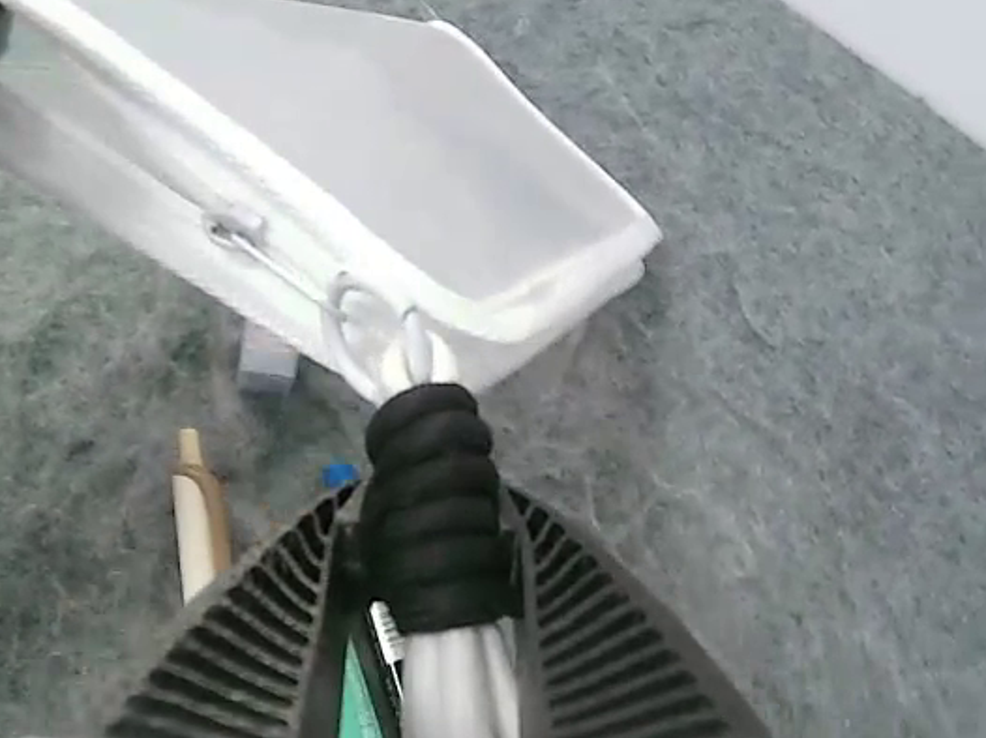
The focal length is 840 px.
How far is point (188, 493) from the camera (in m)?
0.239
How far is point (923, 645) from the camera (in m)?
0.266
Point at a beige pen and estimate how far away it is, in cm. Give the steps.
Position in the image: (203, 519)
Endpoints: (175, 516), (225, 512)
Span in pixels = √((225 - 175)² + (516 - 512)²) = 50 px
Actual span ≈ 1.3 cm
Distance = focal length × actual span / span in pixels = 840 × 1.3 / 50 = 21.8 cm
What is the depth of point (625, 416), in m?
0.283
